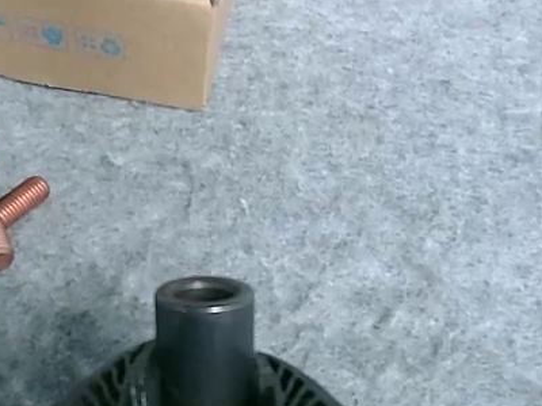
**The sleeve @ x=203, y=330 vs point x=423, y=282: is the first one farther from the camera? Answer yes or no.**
No

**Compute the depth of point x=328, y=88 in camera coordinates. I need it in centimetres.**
27.9

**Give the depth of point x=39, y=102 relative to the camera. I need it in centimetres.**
25.0

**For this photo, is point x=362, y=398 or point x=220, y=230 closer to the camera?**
point x=362, y=398

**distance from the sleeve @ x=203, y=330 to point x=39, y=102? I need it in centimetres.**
17.3

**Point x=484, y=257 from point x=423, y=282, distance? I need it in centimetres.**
2.8

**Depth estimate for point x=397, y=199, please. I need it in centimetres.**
24.1

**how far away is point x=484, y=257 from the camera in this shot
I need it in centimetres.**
22.8

